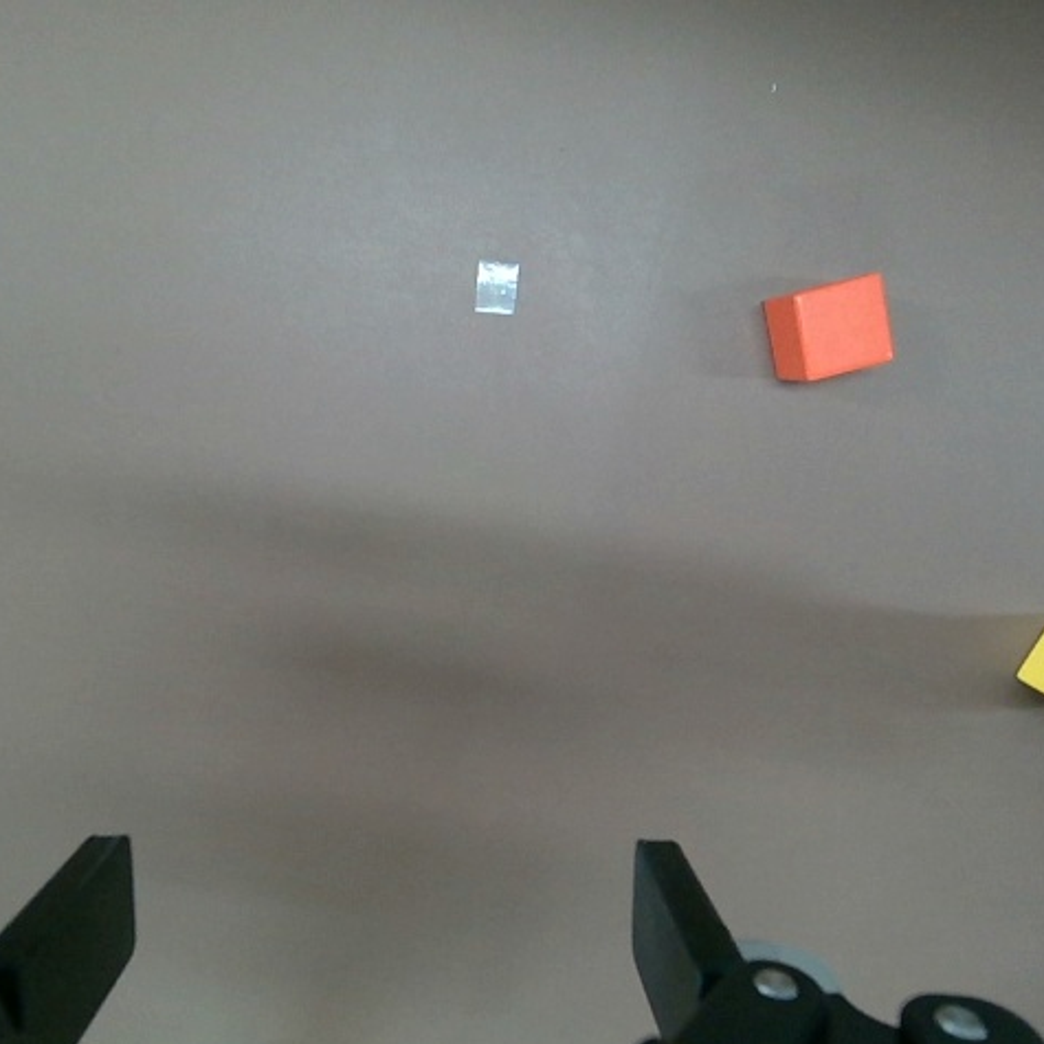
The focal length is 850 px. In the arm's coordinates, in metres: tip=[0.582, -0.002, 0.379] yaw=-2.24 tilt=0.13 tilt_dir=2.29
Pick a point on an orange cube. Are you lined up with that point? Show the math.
Orange cube: pixel (831, 330)
Spot straight below the gripper: (437, 502)
Offset right in the picture ≈ 0.224 m
Offset up in the picture ≈ 0.101 m
Picture right, in the arm's axes = (cos(yaw), sin(yaw)) = (cos(-2.24), sin(-2.24)) = (-0.620, -0.784)
Picture up, in the arm's axes = (-sin(yaw), cos(yaw)) = (0.784, -0.620)
Move = offset right × picture right + offset up × picture up = 0.224 × (-0.620, -0.784) + 0.101 × (0.784, -0.620) = (-0.060, -0.238) m
Target = tip + move = (0.582, -0.002) + (-0.060, -0.238) = (0.522, -0.240) m
Length of the move = √((-0.060)² + (-0.238)²) = 0.245 m
Lined up (within 0.02 m)? 0.245 ≥ 0.02, so no
